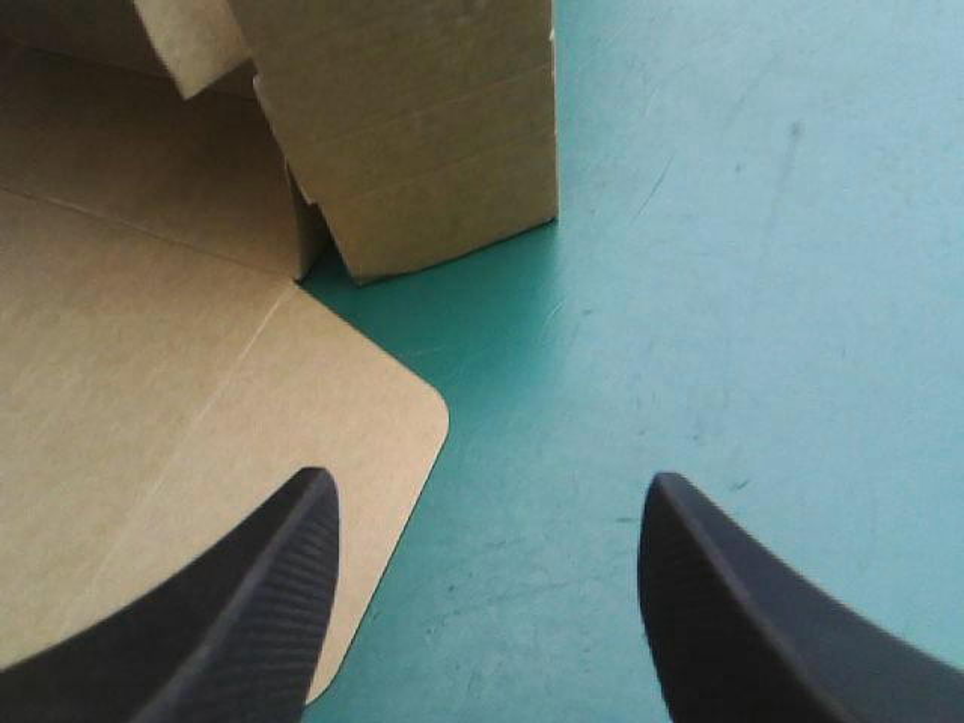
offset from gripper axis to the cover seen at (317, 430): left: 0.067 m, down: 0.071 m
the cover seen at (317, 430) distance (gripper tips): 0.189 m
